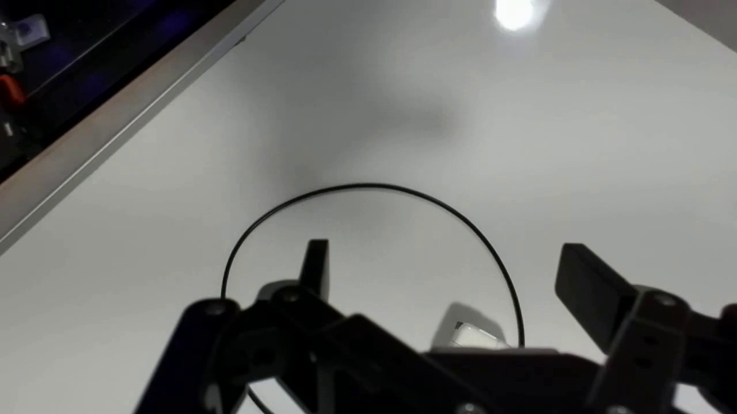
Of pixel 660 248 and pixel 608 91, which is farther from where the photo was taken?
pixel 608 91

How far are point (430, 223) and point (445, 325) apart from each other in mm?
87

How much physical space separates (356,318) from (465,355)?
0.026m

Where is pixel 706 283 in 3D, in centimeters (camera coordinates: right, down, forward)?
(26.9, 6.0, 33.8)

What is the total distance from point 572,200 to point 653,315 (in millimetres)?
277

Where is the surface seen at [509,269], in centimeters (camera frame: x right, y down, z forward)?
(11.6, 5.1, 35.4)

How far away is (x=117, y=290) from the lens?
375 millimetres

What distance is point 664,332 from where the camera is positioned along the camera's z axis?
9.4 centimetres

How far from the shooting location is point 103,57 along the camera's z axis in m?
0.470

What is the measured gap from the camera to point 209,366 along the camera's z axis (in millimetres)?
87

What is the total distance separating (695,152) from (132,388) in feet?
1.703

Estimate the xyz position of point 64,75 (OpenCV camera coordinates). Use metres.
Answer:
(-0.332, -0.146, 0.460)

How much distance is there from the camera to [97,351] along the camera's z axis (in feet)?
1.194

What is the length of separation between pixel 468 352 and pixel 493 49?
368 mm

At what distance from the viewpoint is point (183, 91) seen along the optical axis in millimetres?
414

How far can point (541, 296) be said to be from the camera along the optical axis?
34.7 centimetres

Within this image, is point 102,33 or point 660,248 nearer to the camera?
point 660,248

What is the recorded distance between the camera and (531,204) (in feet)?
1.197

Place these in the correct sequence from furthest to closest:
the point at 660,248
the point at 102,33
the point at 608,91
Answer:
the point at 102,33 → the point at 608,91 → the point at 660,248

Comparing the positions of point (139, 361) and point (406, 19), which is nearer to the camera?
point (139, 361)

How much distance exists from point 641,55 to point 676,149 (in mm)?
95

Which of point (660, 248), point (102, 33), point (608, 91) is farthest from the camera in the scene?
point (102, 33)

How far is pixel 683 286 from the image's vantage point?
0.339m
